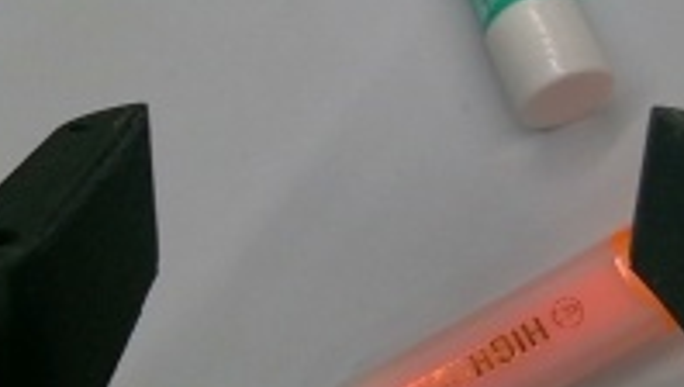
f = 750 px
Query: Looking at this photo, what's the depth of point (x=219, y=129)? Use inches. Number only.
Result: 9.5
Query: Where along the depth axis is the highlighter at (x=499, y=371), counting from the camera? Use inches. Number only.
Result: 6.8
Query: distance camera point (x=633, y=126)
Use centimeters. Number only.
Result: 19.5
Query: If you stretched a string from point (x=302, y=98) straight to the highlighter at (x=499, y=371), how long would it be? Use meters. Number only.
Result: 0.105
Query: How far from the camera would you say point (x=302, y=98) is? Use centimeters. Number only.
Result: 23.4
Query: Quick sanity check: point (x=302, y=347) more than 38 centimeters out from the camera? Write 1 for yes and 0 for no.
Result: 0
